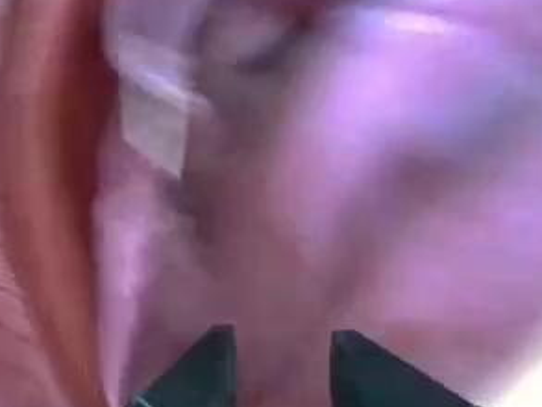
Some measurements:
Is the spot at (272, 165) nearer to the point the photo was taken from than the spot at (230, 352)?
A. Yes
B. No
B
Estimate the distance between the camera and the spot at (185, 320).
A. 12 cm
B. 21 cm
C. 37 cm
A
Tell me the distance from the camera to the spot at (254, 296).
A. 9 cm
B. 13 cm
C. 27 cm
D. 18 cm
B
